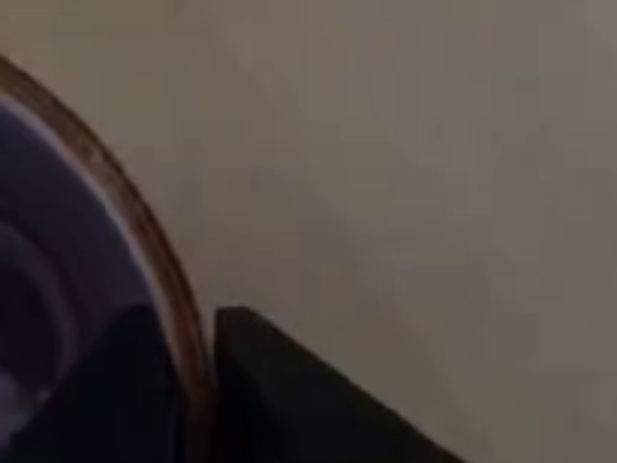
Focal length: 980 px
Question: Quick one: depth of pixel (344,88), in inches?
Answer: 7.1 inches

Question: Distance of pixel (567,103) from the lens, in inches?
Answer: 6.9 inches

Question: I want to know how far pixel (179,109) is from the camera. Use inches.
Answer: 7.3 inches

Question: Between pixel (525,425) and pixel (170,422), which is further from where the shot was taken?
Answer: pixel (525,425)

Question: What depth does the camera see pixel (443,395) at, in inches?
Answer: 6.8 inches

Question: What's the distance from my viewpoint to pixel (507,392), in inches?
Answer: 6.7 inches

